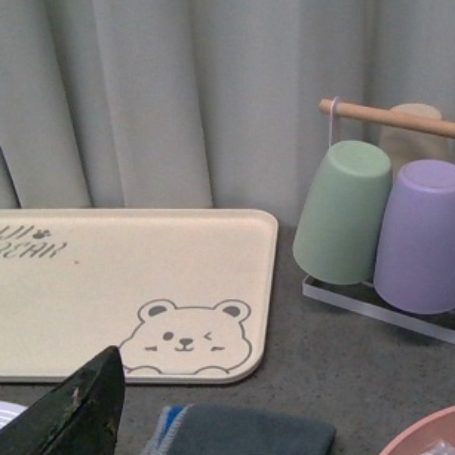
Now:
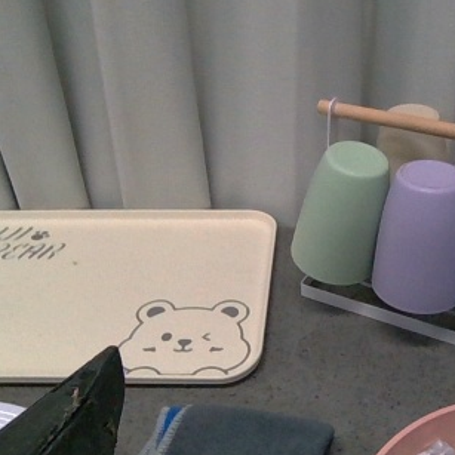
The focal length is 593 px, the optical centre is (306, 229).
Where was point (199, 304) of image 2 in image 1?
[200, 303]
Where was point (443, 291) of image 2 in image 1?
[445, 291]
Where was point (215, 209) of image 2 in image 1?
[217, 208]
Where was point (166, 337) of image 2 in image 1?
[168, 336]
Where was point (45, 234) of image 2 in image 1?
[46, 233]
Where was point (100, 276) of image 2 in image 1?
[101, 275]
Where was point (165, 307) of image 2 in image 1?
[166, 306]
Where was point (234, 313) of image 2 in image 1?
[236, 312]
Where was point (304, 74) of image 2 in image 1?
[306, 74]
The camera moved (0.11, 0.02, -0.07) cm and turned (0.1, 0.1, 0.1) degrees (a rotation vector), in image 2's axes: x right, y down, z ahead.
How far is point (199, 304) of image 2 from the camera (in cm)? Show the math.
Match in image 1: (200, 303)
Lens distortion: small
Corrected for the turn = (200, 303) rotated by (-0.1, -0.1, -0.1) degrees = (199, 304)
Disparity in x = 199 − 199 = 0 px, too small to triangulate
Estimated depth ≈ 56.5 cm
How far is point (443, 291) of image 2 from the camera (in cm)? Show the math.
Match in image 1: (445, 291)
Lens distortion: small
Corrected for the turn = (445, 291) rotated by (-0.1, -0.1, -0.1) degrees = (444, 292)
Disparity in x = 444 − 443 = 1 px, too small to triangulate
Estimated depth ≈ 46.0 cm
